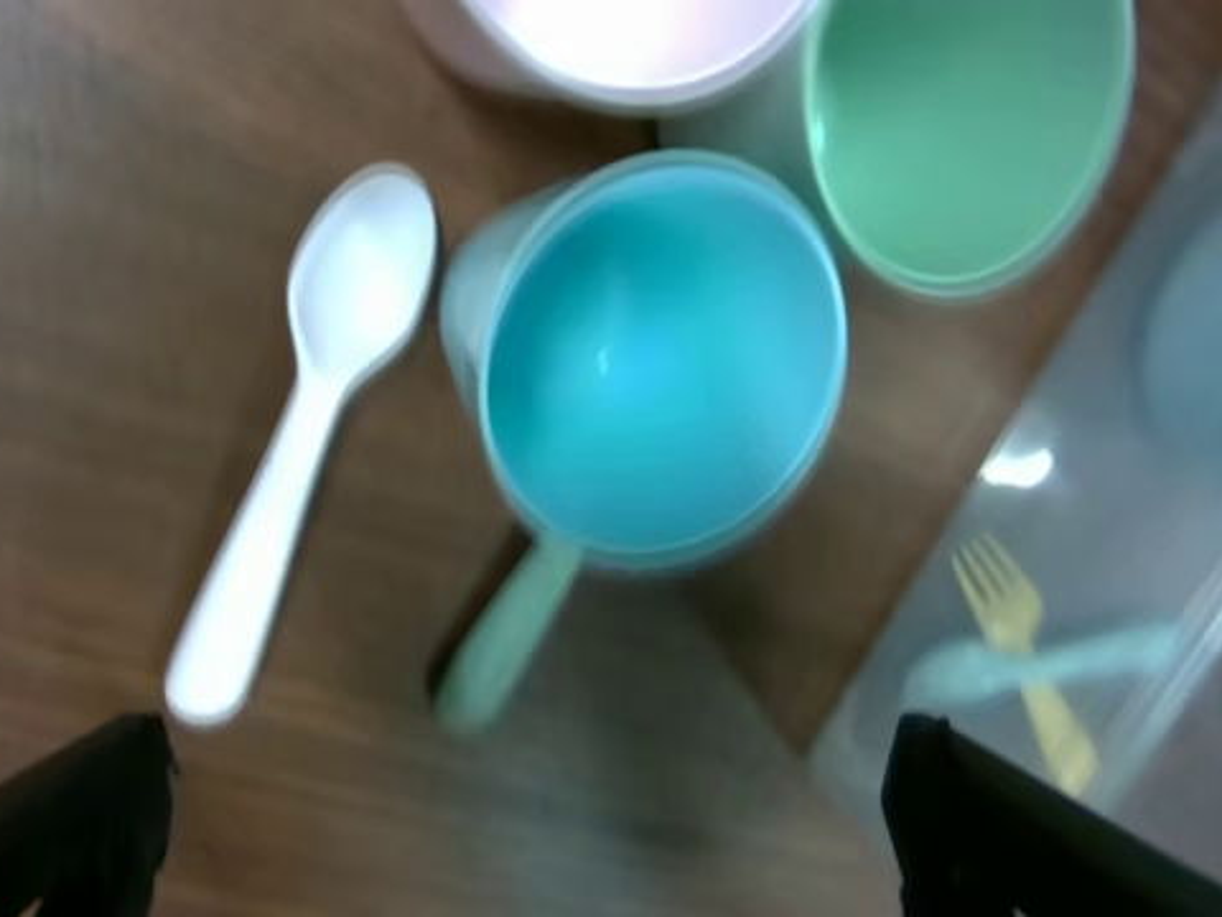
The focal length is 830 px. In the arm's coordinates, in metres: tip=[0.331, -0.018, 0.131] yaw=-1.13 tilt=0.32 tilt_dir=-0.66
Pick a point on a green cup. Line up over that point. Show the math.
Green cup: pixel (930, 115)
Where the gripper would land: (380, 426)
Gap right in the image: about 0.133 m
Gap up in the image: about 0.081 m
Image right, in the arm's axes = (cos(yaw), sin(yaw)) = (cos(-1.13), sin(-1.13)) = (0.427, -0.904)
Image up, in the arm's axes = (-sin(yaw), cos(yaw)) = (0.904, 0.427)
Move = gap right * image right + gap up * image up = 0.133 * (0.427, -0.904) + 0.081 * (0.904, 0.427) = (0.130, -0.086) m
Target = tip + move = (0.331, -0.018) + (0.130, -0.086) = (0.461, -0.104) m
Distance to move = sqrt(0.130^2 + (-0.086)^2) = 0.156 m
Lined up before the move (within 0.02 m)? 0.156 >= 0.02, so no
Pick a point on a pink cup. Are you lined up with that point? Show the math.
Pink cup: pixel (614, 54)
Where the gripper would land: (380, 426)
Gap right in the image: about 0.038 m
Gap up in the image: about 0.085 m
Image right, in the arm's axes = (cos(yaw), sin(yaw)) = (cos(-1.13), sin(-1.13)) = (0.427, -0.904)
Image up, in the arm's axes = (-sin(yaw), cos(yaw)) = (0.904, 0.427)
Move = gap right * image right + gap up * image up = 0.038 * (0.427, -0.904) + 0.085 * (0.904, 0.427) = (0.093, 0.002) m
Target = tip + move = (0.331, -0.018) + (0.093, 0.002) = (0.424, -0.016) m
Distance to move = sqrt(0.093^2 + 0.002^2) = 0.093 m
Lined up (within 0.02 m)? 0.093 >= 0.02, so no
